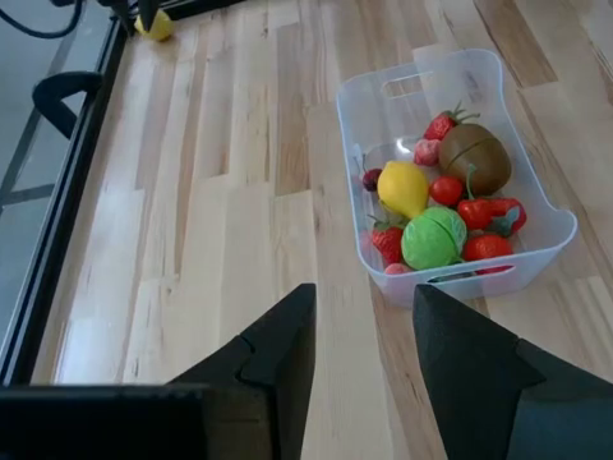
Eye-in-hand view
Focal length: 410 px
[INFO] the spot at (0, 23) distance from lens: 279 centimeters
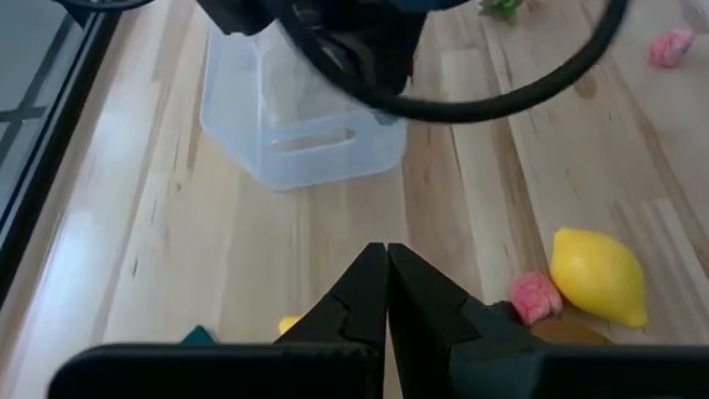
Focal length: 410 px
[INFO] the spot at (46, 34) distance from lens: 210 centimeters
